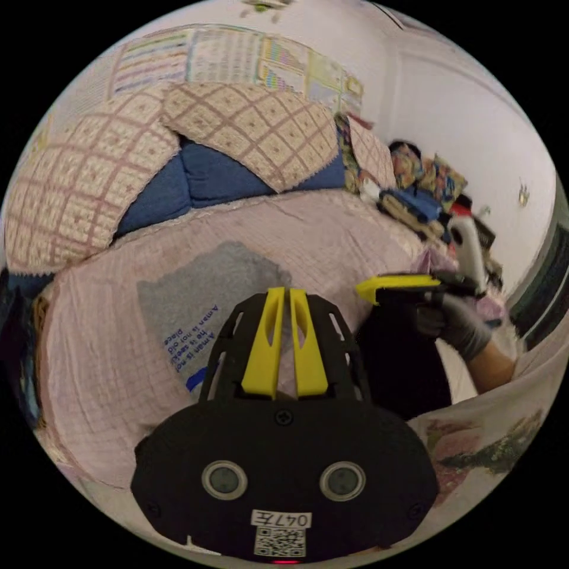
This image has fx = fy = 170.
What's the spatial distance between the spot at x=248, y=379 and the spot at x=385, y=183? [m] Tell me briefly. ~2.09 m
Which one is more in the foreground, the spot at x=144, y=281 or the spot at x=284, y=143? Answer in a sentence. It looks like the spot at x=144, y=281 is nearer.
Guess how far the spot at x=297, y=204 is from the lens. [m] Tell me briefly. Roughly 0.80 m from the viewpoint.
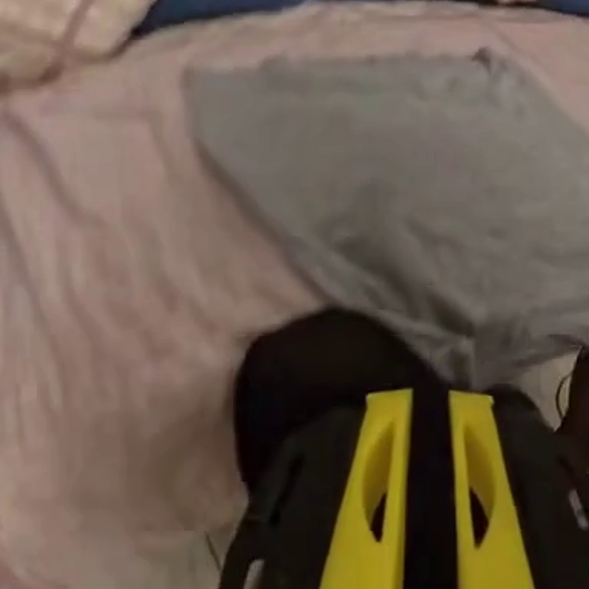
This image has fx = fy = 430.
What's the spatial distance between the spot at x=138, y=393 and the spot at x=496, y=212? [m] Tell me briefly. ~0.46 m
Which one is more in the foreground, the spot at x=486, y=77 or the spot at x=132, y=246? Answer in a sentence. It looks like the spot at x=132, y=246 is nearer.
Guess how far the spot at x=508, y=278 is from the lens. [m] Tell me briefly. Roughly 0.48 m from the viewpoint.
